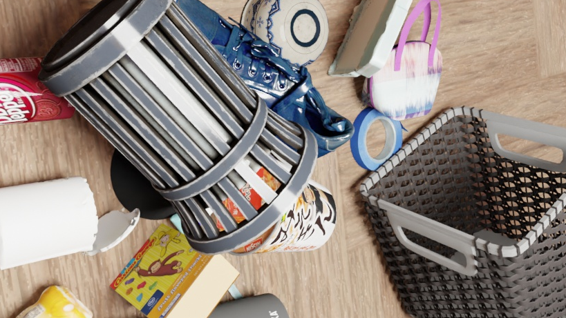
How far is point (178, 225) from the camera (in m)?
0.756
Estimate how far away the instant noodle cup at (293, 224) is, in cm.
76.9
